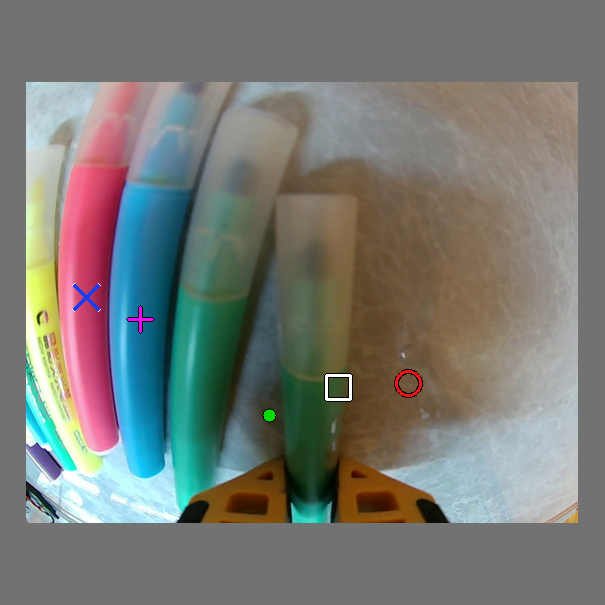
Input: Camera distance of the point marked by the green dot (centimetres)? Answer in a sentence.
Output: The estimated depth of the point marked by the green dot from the camera is 8.0 cm.
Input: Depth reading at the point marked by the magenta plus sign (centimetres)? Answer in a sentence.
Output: In this image, the depth of the point marked by the magenta plus sign is roughly 5.6 cm.
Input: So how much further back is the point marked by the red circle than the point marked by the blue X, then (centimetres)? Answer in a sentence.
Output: Relative to the point marked by the blue X, the point marked by the red circle is further back by 2.1 cm.
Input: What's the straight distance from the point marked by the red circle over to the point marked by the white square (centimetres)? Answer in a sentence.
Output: The point marked by the red circle and the point marked by the white square are 2.5 cm apart.
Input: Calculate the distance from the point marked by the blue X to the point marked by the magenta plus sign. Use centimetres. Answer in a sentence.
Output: The real-world distance between the point marked by the blue X and the point marked by the magenta plus sign is approximately 1.8 cm.
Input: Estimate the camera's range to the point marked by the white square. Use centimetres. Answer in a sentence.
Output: The picture puts the point marked by the white square at a depth of 6.2 cm.
